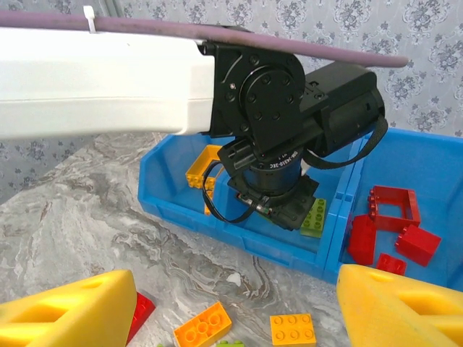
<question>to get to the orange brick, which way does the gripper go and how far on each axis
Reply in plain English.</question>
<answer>My fingers reach the orange brick once I move 36 mm left, 235 mm down and 157 mm forward.</answer>
